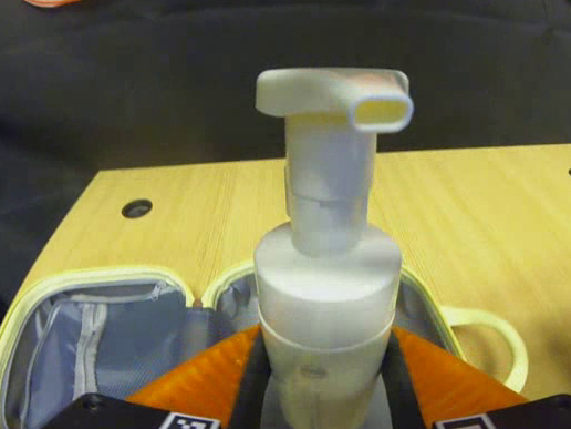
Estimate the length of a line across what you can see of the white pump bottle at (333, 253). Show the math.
Physical size ≈ 4.1 cm
Edge pixels: (255, 252), (401, 254)
Size in the image = √((401 − 255)² + (254 − 252)²) = 146 px
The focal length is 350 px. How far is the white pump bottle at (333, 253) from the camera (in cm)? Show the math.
Depth = focal length × physical size ÷ size in the image = 350 × 4.1 ÷ 146 = 9.8 cm
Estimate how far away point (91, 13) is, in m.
0.42
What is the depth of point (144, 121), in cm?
58.5
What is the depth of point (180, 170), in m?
0.70
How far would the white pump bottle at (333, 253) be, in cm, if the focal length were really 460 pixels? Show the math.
Depth = focal length × physical size ÷ size in the image = 460 × 4.1 ÷ 146 = 12.9 cm
